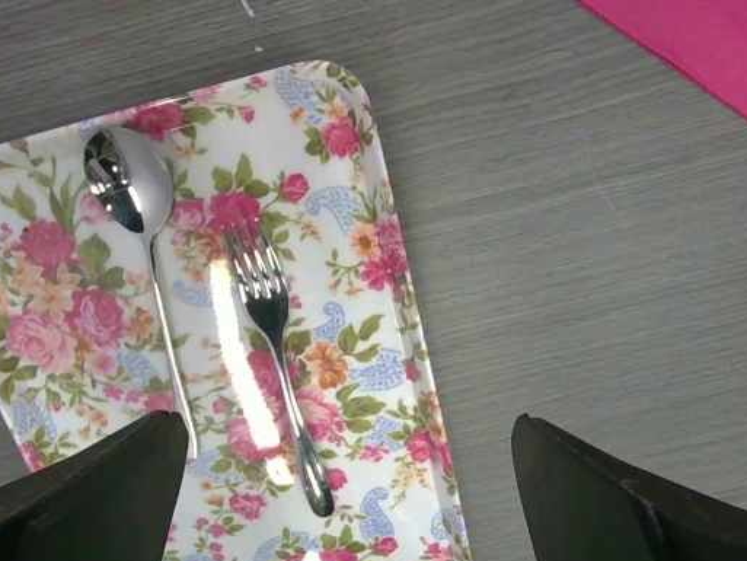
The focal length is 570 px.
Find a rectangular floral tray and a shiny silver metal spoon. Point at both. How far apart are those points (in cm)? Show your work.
Rectangular floral tray: at (44, 283), depth ≈ 27.6 cm
Shiny silver metal spoon: at (128, 175), depth ≈ 23.5 cm
Offset in the image plane ≈ 7.0 cm
Depth offset = 27.6 − 23.5 = 4.1 cm
Total distance = √(offset in the image plane² + depth offset²) = √(7.0² + 4.1²) = 8.1 cm
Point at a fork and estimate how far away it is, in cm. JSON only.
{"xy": [258, 273], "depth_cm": 27.5}
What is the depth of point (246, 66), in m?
0.249
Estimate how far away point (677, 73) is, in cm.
25.3
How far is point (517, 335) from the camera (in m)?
0.292
